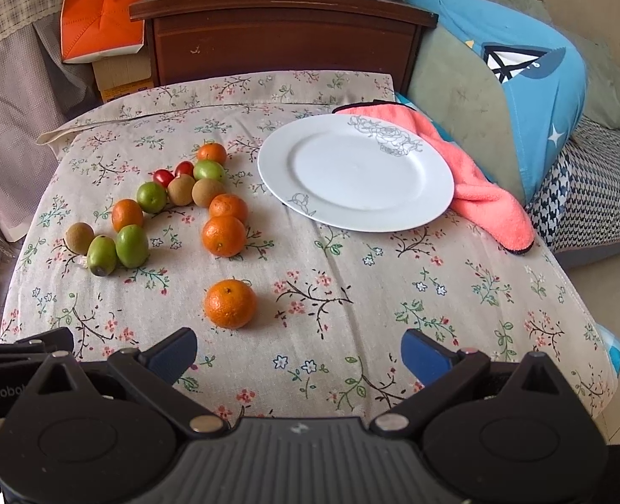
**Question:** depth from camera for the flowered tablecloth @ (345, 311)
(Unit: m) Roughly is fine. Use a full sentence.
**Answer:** Relative to the camera, the flowered tablecloth @ (345, 311) sits at a depth of 0.22 meters.

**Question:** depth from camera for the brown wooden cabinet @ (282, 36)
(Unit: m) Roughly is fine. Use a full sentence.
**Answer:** Relative to the camera, the brown wooden cabinet @ (282, 36) sits at a depth of 0.41 meters.

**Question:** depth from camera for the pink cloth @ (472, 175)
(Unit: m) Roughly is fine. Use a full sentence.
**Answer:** Relative to the camera, the pink cloth @ (472, 175) sits at a depth of 0.32 meters.

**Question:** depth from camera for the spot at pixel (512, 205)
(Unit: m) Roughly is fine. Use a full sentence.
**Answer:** Relative to the camera, the spot at pixel (512, 205) sits at a depth of 0.27 meters.

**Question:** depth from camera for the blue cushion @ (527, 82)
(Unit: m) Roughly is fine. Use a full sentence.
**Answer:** Relative to the camera, the blue cushion @ (527, 82) sits at a depth of 0.28 meters.

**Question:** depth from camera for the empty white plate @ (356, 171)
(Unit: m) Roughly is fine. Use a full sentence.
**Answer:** Relative to the camera, the empty white plate @ (356, 171) sits at a depth of 0.32 meters.

